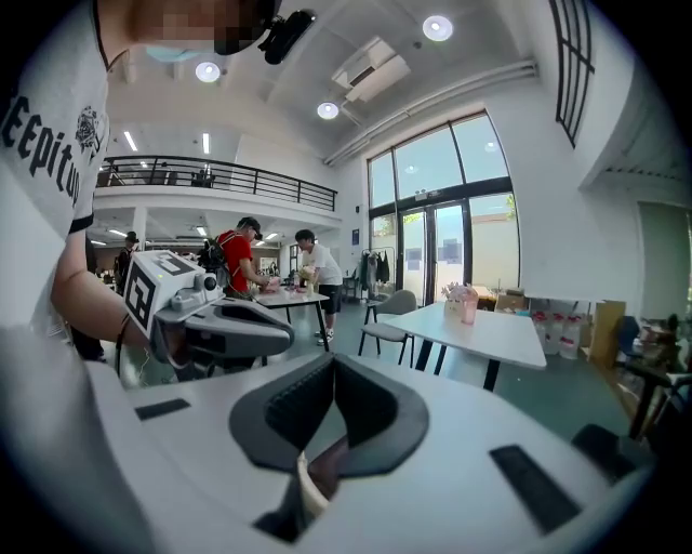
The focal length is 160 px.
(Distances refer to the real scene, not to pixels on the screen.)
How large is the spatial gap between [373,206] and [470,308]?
4266 millimetres

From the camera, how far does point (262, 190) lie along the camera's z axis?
12.101ft

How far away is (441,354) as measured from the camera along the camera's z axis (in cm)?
97.5

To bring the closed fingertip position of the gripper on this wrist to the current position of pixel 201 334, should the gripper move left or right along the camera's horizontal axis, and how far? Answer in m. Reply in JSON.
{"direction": "left", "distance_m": 0.113}

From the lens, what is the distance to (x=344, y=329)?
2625 mm

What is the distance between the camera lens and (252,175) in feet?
11.16

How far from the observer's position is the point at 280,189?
401.8 cm

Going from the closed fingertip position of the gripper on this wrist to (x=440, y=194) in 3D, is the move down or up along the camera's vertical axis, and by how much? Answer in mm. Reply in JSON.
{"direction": "up", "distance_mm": 1770}

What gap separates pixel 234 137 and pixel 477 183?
19.807ft

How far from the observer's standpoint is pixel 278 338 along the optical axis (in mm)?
131

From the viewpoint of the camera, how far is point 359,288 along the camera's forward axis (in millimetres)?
4538

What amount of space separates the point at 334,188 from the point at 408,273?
3627mm

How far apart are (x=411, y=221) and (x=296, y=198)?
3157 mm

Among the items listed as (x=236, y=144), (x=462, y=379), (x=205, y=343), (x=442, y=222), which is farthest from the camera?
(x=236, y=144)

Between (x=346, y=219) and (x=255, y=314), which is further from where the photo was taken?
(x=346, y=219)

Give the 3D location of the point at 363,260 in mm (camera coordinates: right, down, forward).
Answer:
(667, -407, 4263)

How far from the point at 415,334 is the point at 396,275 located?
11.252 feet

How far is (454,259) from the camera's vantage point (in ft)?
9.40

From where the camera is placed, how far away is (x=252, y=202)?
11.583 ft

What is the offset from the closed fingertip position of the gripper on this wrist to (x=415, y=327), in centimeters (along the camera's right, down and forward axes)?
(37.4, 19.4, 60.6)

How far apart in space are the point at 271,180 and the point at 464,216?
4548 mm

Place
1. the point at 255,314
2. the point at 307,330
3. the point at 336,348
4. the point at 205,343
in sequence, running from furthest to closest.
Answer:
the point at 307,330, the point at 336,348, the point at 255,314, the point at 205,343

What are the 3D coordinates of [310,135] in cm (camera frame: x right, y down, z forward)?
(-84.4, -426.2, 401.9)

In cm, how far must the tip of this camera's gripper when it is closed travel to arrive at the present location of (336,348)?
206.7

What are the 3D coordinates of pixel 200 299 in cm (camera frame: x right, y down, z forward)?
(-15.5, 2.6, 14.9)

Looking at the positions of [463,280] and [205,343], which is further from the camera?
[463,280]
